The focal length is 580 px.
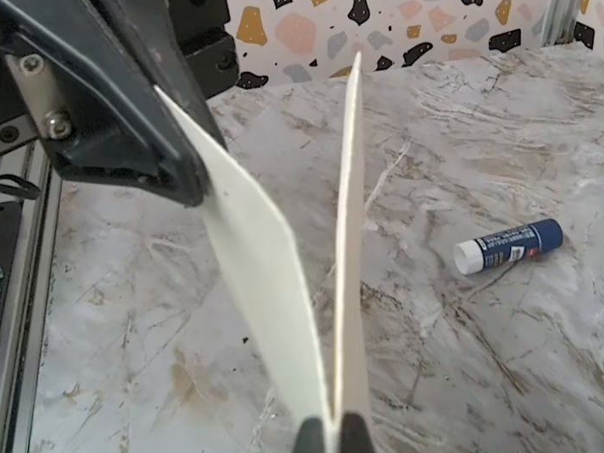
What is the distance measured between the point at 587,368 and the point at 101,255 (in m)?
0.401

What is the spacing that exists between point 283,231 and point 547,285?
1.437ft

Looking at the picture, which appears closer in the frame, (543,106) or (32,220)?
(32,220)

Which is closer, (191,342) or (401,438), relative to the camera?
(401,438)

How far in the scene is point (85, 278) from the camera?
1.667 feet

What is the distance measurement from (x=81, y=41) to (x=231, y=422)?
327 millimetres

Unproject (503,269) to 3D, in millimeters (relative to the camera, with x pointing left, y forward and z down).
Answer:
(-176, 507, 32)

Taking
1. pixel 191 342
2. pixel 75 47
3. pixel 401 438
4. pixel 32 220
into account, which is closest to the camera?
pixel 75 47

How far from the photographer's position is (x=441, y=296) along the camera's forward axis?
1.604 ft

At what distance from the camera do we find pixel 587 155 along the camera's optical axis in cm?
61.7

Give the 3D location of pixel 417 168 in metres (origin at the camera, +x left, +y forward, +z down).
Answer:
(-0.122, 0.600, -0.060)

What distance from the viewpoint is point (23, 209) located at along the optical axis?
56.3 centimetres

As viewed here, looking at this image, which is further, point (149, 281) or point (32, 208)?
point (32, 208)

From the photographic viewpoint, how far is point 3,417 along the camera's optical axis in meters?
0.429

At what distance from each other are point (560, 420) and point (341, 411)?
0.380 metres

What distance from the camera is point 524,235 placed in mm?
500

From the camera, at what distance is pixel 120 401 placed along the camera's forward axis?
43.2cm

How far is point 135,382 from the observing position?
1.448 ft

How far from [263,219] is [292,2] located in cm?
66.5

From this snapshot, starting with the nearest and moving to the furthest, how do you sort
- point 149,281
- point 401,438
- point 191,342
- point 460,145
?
point 401,438 → point 191,342 → point 149,281 → point 460,145

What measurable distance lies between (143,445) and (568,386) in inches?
11.67

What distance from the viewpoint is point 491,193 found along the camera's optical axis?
574 millimetres

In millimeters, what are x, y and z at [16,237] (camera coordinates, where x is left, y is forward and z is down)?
(251, 535, 4)
